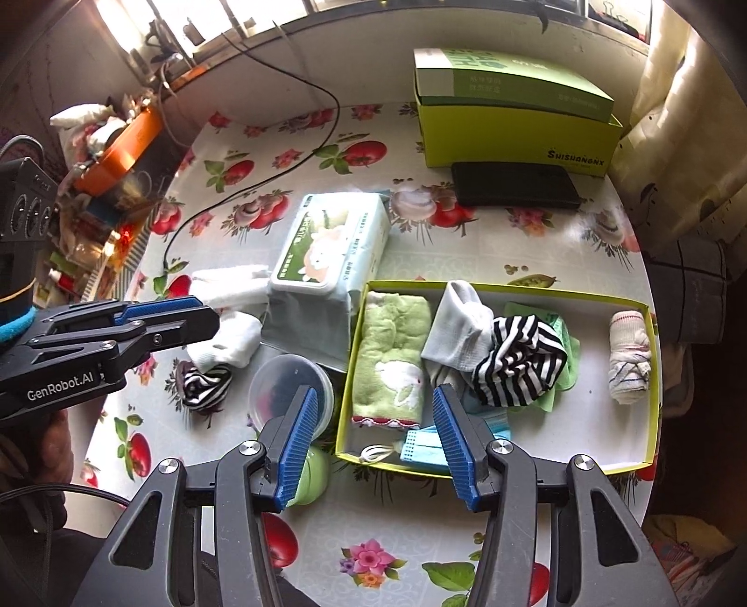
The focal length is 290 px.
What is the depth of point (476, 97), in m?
0.230
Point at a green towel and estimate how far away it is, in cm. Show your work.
Position in the image: (395, 355)
Edges: (384, 427), (396, 293)
Size in pixels = sqrt((396 - 384)**2 + (427 - 293)**2) = 135 px
Real size ~ 10.6 cm
Depth = focal length * real size / size in pixels = 290 * 10.6 / 135 = 22.8 cm
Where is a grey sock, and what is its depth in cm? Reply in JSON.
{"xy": [460, 322], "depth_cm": 19.2}
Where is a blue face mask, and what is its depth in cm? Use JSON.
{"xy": [423, 446], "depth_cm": 19.0}
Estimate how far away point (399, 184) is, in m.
0.337
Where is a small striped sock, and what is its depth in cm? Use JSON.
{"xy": [206, 383], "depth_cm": 26.0}
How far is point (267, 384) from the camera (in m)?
0.211
